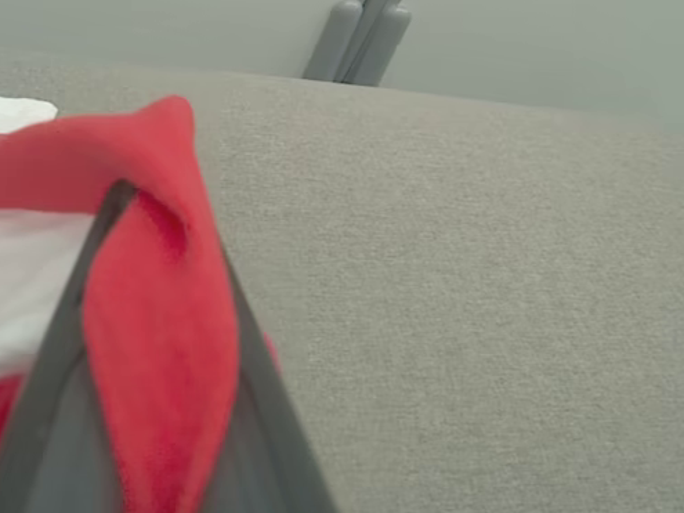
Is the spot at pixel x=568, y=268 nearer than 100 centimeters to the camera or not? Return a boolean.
True
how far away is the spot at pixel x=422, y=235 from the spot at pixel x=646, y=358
14.0 centimeters
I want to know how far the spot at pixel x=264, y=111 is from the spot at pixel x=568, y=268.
21.7 centimeters
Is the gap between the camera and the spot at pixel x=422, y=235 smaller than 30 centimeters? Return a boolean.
False
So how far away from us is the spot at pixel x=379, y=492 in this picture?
34.5 centimeters
